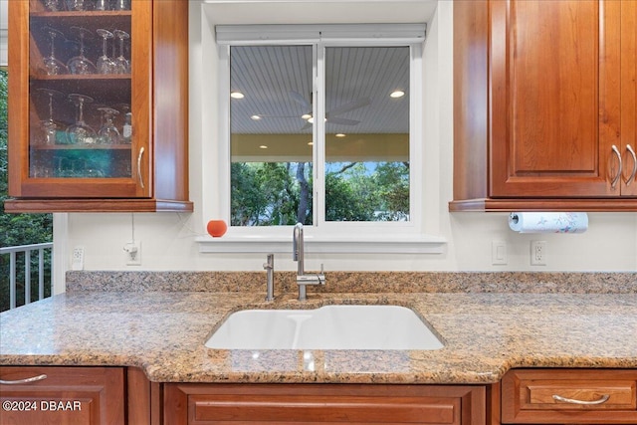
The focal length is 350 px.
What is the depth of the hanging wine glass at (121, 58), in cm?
124.2
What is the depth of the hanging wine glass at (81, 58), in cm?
128.8
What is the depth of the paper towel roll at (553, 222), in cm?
135.4
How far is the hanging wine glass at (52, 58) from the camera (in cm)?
126.3
